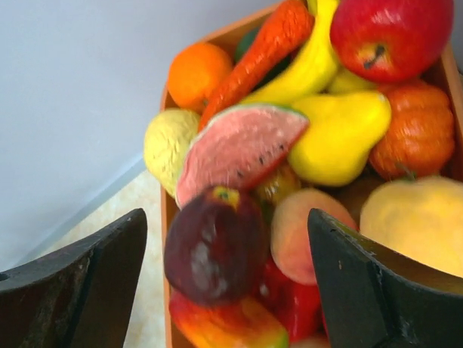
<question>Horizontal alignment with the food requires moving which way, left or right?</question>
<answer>right</answer>
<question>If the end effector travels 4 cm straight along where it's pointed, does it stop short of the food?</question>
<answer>yes</answer>
